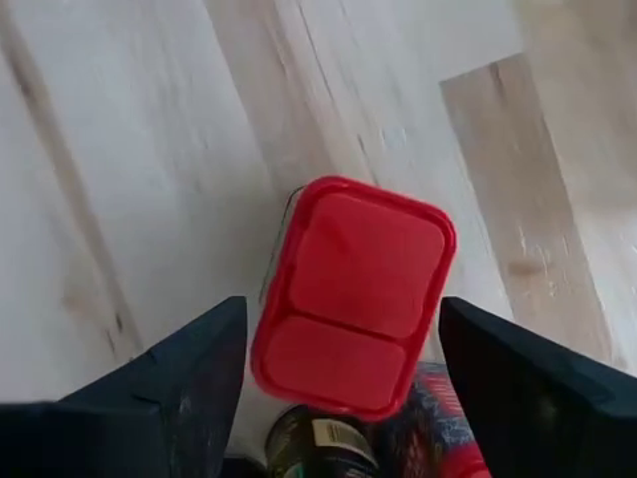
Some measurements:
Estimate the camera's range to the surface at (433,76). Round it. Tell me briefly.

Looks like 8 in.

Tell me how far into the scene the surface at (516,48) sits, measured from the camera. Round it. Answer in a sentence.

It's roughly 8 in from the lens.

Camera distance of the surface at (527,365)? Round it. Answer in a sentence.

The depth is 3 in.

What distance is the surface at (627,278) from the camera at? Round it. Answer in a sentence.

That's 9 in.

Answer this for the image: the surface at (414,214) closer to the camera than the surface at (102,227)? (Y/N)

Y

Need depth of the surface at (616,157) from the camera. Round it. Tell me briefly.

Maybe 8 in.

